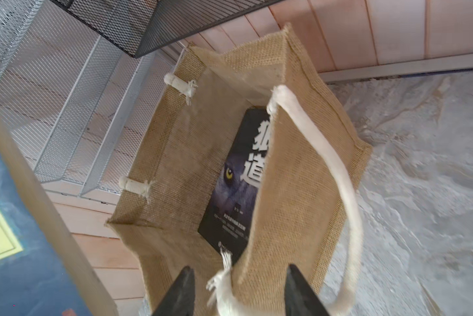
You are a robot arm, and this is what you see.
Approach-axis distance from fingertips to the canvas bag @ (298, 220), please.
123 millimetres

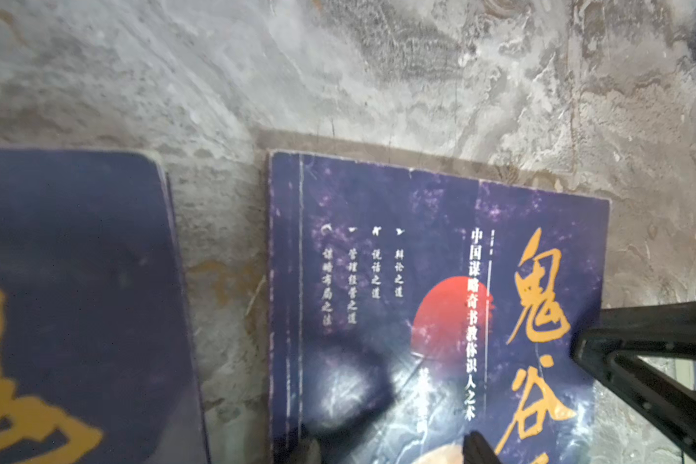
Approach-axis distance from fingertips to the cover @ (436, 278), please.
34 millimetres

